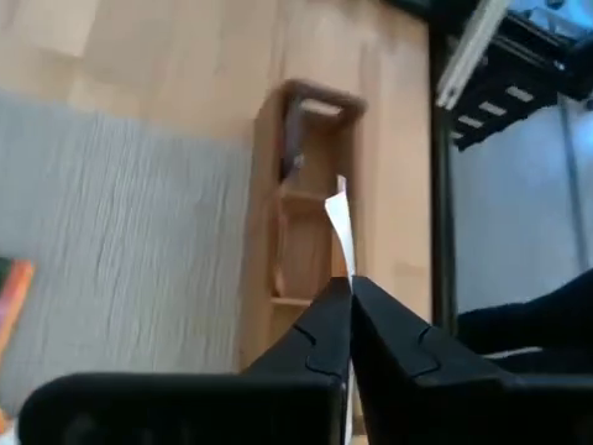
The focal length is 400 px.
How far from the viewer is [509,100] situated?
22.09 inches

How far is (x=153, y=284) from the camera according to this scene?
283 mm

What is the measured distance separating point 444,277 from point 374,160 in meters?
0.13

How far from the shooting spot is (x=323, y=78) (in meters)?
0.39

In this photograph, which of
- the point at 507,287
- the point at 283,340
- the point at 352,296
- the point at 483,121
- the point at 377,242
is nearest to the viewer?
the point at 283,340

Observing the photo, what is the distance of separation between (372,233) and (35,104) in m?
0.28

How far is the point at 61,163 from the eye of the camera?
279 mm

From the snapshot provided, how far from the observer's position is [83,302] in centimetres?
26.4

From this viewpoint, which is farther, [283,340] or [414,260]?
[414,260]

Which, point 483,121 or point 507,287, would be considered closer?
point 483,121

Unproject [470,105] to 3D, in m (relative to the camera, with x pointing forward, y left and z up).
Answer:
(0.579, -0.257, 0.172)

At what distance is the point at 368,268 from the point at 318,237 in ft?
0.20

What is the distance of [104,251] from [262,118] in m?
0.16

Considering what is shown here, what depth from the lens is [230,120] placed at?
33.7 centimetres

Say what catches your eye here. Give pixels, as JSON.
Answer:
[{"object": "thin white tea bag", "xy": [341, 229]}]

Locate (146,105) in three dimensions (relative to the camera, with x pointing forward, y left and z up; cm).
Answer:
(31.2, 11.5, 9.0)

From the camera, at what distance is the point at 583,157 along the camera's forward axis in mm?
1806

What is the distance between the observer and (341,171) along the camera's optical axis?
1.130 feet
